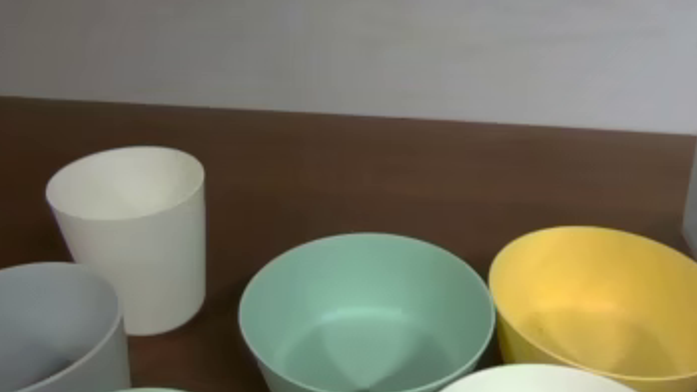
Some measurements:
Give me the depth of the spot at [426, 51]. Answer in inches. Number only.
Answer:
23.1
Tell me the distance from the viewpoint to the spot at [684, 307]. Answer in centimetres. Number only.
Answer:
32.6
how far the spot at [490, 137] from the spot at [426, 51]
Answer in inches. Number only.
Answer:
3.8
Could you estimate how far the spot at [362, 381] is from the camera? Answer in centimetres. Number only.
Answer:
32.8
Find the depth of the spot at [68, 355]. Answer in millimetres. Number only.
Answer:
293
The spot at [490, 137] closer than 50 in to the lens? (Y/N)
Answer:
Y
